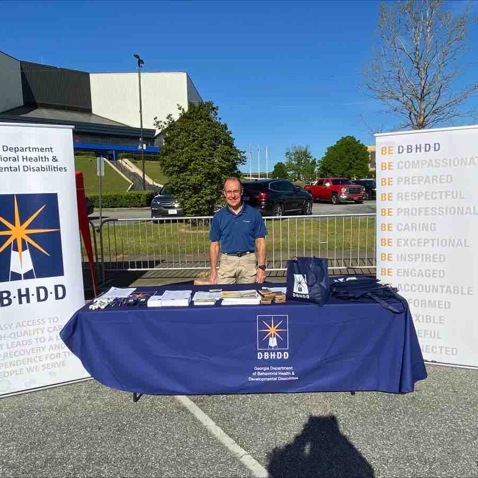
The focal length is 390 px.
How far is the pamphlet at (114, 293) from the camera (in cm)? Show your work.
Edge pixels: (96, 297), (136, 288)
Physical size ≈ 39.5 cm
Size in the image = √((136 - 96)² + (297 - 288)²) = 41 px
Depth = focal length · physical size / size in the image = 390 · 39.5 / 41 = 375.7 cm
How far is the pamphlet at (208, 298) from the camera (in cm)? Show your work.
Edge pixels: (192, 298), (220, 297)
Physical size ≈ 25.2 cm
Size in the image = √((220 - 192)² + (298 - 297)²) = 28 px
Depth = focal length · physical size / size in the image = 390 · 25.2 / 28 = 351.0 cm
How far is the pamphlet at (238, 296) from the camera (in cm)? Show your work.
Edge pixels: (221, 297), (260, 297)
Physical size ≈ 35.1 cm
Size in the image = 260 - 221 = 39 px
Depth = focal length · physical size / size in the image = 390 · 35.1 / 39 = 351.0 cm
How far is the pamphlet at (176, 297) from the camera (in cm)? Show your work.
Edge pixels: (161, 298), (190, 298)
Physical size ≈ 25.6 cm
Size in the image = 190 - 161 = 29 px
Depth = focal length · physical size / size in the image = 390 · 25.6 / 29 = 344.3 cm
